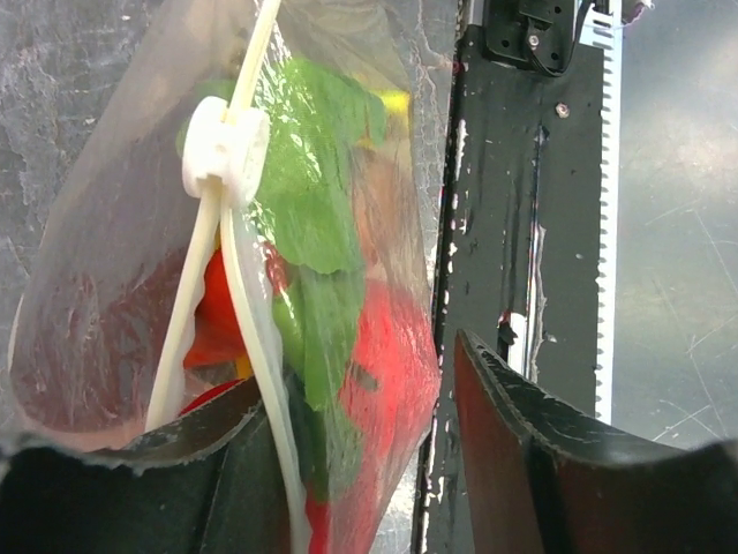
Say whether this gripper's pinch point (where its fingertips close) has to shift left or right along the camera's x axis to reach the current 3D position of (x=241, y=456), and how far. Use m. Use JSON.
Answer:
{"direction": "left", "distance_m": 0.024}

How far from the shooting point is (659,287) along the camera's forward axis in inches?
14.03

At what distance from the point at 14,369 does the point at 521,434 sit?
298mm

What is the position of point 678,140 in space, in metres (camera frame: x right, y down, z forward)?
(0.245, -0.108, 0.381)

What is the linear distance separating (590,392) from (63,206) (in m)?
0.352

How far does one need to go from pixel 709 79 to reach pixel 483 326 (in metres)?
0.292

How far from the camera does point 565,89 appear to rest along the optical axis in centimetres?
36.8

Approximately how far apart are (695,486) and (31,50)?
15.11 inches

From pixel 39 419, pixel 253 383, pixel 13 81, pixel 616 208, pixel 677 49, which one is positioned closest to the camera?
pixel 253 383

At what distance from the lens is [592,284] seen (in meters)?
0.346

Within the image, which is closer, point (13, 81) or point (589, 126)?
point (13, 81)

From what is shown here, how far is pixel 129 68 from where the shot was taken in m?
0.311

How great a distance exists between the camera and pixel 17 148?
0.971 feet

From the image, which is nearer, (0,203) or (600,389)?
(0,203)

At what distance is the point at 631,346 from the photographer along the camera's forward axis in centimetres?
34.4

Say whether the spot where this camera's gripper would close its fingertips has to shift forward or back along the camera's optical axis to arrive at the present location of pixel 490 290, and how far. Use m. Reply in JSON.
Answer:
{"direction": "forward", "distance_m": 0.185}

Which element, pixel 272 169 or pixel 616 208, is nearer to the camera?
pixel 272 169

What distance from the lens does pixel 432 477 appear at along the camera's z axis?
307 mm

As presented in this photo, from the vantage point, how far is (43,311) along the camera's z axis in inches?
11.20

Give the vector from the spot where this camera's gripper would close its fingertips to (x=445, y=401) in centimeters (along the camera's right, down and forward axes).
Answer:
(4.4, 6.0, 16.7)

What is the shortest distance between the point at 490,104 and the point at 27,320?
0.323 m

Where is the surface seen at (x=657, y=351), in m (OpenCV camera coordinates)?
(0.208, 0.054, 0.348)

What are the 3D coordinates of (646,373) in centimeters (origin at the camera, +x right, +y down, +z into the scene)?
(19.7, 6.8, 34.3)

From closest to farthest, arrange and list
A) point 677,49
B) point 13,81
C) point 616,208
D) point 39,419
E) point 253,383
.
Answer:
point 253,383
point 39,419
point 13,81
point 616,208
point 677,49

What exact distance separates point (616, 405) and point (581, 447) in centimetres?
31.1

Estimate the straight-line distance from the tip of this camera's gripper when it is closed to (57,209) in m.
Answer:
0.242

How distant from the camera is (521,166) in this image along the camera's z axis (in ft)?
1.156
